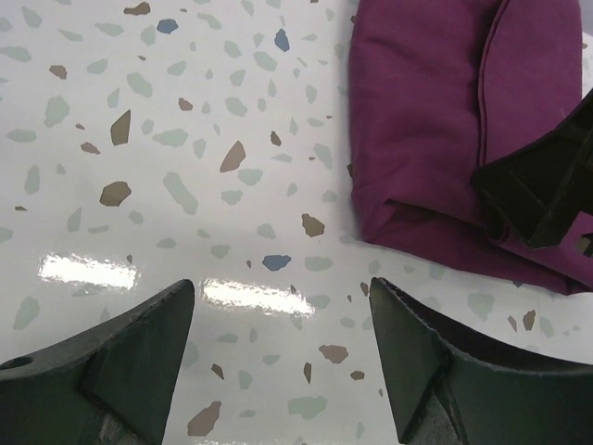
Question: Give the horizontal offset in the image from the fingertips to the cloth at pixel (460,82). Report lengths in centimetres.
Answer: right: 14.7 cm

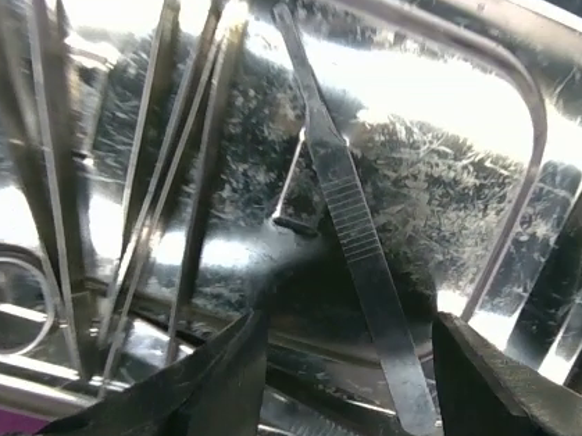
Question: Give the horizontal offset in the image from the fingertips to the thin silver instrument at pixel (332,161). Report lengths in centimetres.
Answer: left: 0.4 cm

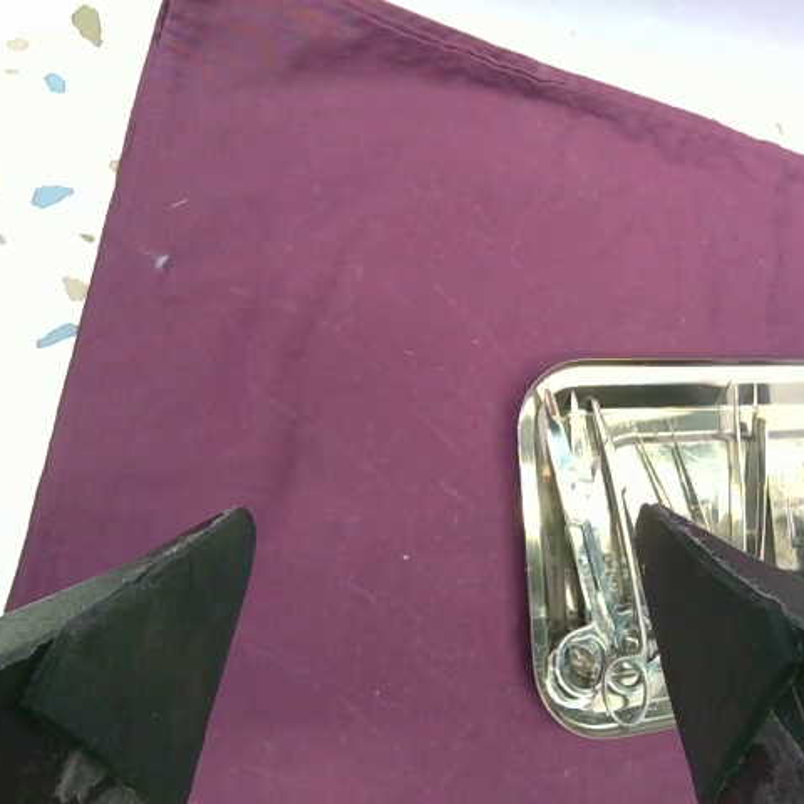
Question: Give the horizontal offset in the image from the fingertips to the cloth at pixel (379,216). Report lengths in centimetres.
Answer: left: 3.6 cm

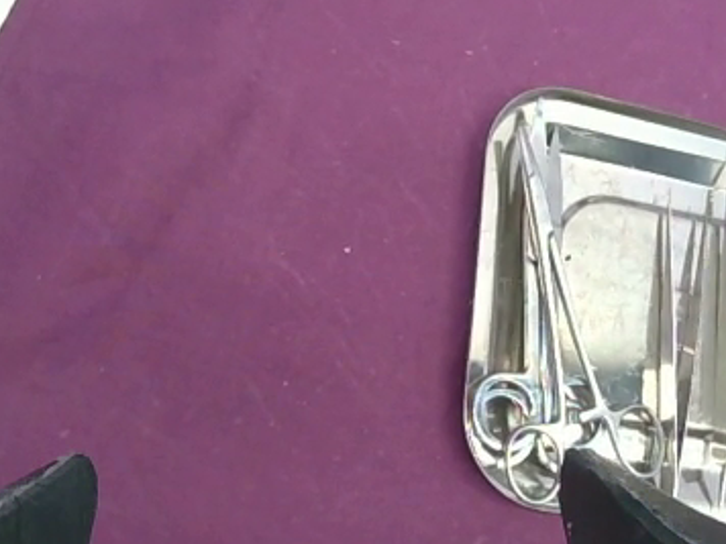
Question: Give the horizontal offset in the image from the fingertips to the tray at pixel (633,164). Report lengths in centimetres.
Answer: right: 11.8 cm

